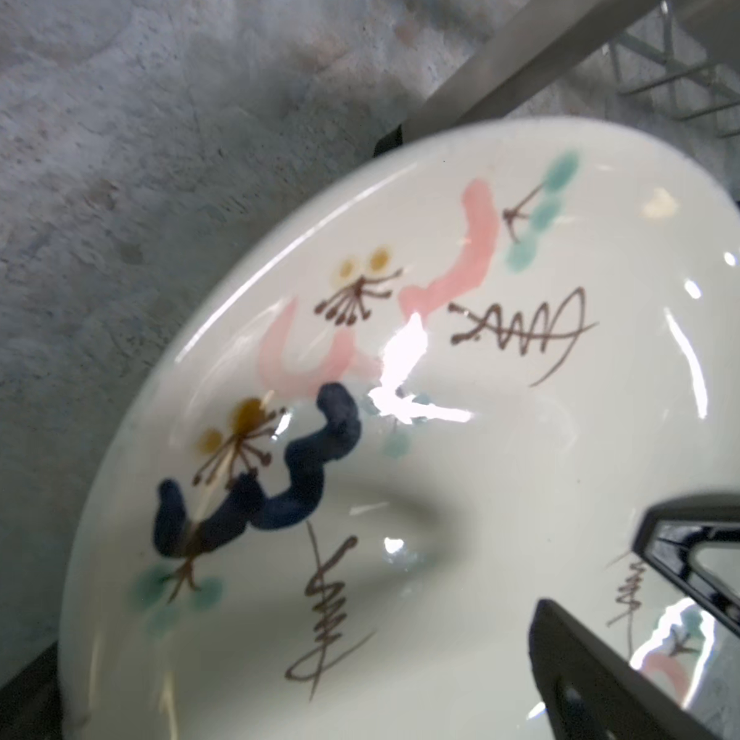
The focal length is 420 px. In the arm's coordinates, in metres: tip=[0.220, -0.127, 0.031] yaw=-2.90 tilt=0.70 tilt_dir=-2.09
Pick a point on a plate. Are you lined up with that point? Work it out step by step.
Plate: pixel (492, 356)
Spot straight below the gripper: (314, 609)
Offset right in the picture ≈ 0.040 m
Offset up in the picture ≈ 0.056 m
Picture right, in the arm's axes = (cos(yaw), sin(yaw)) = (cos(-2.90), sin(-2.90)) = (-0.971, -0.239)
Picture up, in the arm's axes = (-sin(yaw), cos(yaw)) = (0.239, -0.971)
Move = offset right · picture right + offset up · picture up = 0.040 · (-0.971, -0.239) + 0.056 · (0.239, -0.971) = (-0.025, -0.064) m
New position = tip + move = (0.220, -0.127) + (-0.025, -0.064) = (0.195, -0.191) m
Length of the move = √((-0.025)² + (-0.064)²) = 0.069 m
Lined up (within 0.02 m)? 0.069 ≥ 0.02, so no
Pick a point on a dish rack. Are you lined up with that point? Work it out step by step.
Dish rack: pixel (734, 65)
Spot straight below the gripper: (314, 609)
Offset right in the picture ≈ 0.073 m
Offset up in the picture ≈ 0.114 m
Picture right, in the arm's axes = (cos(yaw), sin(yaw)) = (cos(-2.90), sin(-2.90)) = (-0.971, -0.239)
Picture up, in the arm's axes = (-sin(yaw), cos(yaw)) = (0.239, -0.971)
Move = offset right · picture right + offset up · picture up = 0.073 · (-0.971, -0.239) + 0.114 · (0.239, -0.971) = (-0.044, -0.128) m
New position = tip + move = (0.220, -0.127) + (-0.044, -0.128) = (0.176, -0.255) m
Length of the move = √((-0.044)² + (-0.128)²) = 0.135 m
Lined up (within 0.02 m)? 0.135 ≥ 0.02, so no
